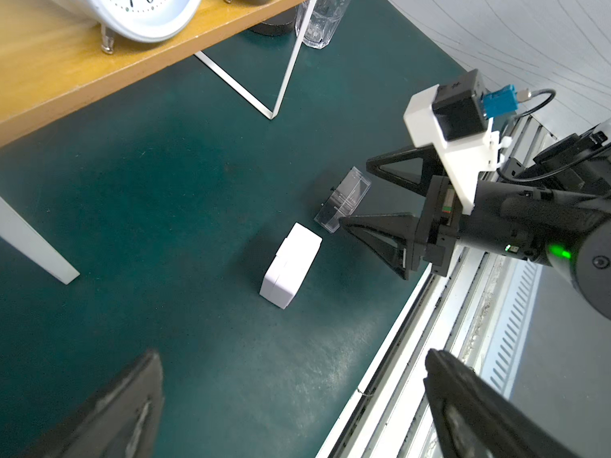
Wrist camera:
| EE-frame vertical error the round white clock at (144, 9) | 4 inches up. |
| viewer distance to the round white clock at (144, 9) | 5 inches. |
| the round white clock at (144, 9) side relative to gripper (left/right) | Left. |
